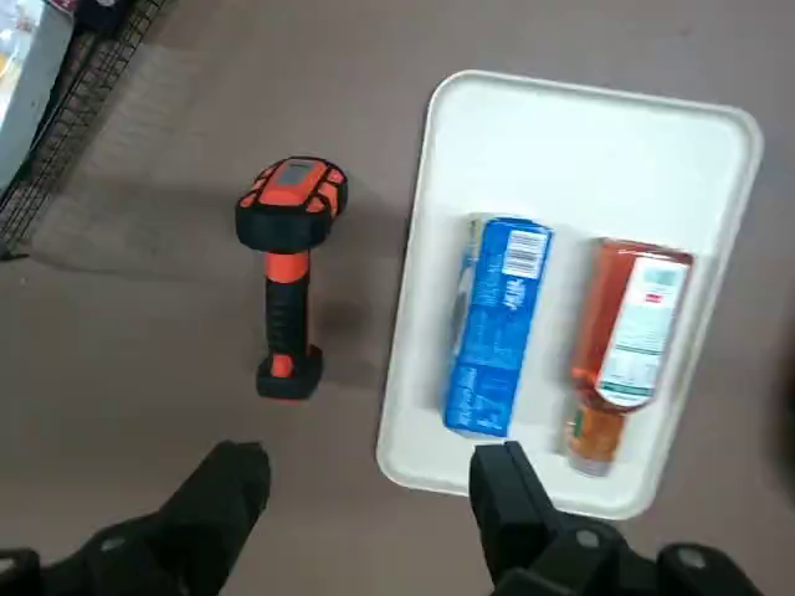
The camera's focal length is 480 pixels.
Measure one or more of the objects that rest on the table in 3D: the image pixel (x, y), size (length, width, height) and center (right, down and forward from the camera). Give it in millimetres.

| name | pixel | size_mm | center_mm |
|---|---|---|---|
| orange black power drill | [293, 205] | [189, 67, 92] | [-84, -17, 391] |

